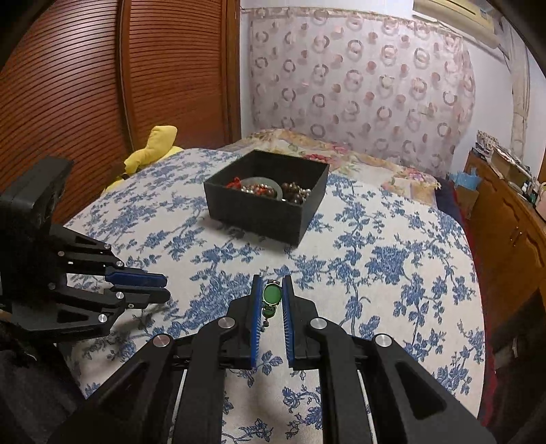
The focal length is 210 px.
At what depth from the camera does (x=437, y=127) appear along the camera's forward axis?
1306mm

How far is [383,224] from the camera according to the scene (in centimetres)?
27.5

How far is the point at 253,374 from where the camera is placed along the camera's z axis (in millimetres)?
136

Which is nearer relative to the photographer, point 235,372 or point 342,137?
point 235,372

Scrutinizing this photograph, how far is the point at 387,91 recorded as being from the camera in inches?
54.48

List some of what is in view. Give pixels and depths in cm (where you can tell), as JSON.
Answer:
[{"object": "slatted wooden door", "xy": [102, 85]}, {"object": "patterned headboard cloth", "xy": [358, 85], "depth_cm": 148.6}, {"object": "green-stone necklace", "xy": [272, 295]}, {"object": "yellow soft toy", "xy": [154, 147], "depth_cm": 60.9}]

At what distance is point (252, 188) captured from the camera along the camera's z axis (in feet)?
0.95

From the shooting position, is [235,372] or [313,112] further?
[313,112]

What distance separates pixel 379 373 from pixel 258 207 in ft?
0.65

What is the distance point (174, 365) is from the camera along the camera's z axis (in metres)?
0.06

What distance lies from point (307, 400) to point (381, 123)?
2125 mm

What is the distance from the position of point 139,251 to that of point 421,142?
2.19 m

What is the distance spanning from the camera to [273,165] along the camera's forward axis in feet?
1.08

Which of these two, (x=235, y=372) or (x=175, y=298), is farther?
(x=175, y=298)

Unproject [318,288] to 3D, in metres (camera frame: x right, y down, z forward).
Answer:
(0.046, 0.057, 0.199)

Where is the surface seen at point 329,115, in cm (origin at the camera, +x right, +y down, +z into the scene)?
(56.4, -113.3, 180.2)

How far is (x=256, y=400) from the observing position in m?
0.12

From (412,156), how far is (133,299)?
222.7 centimetres
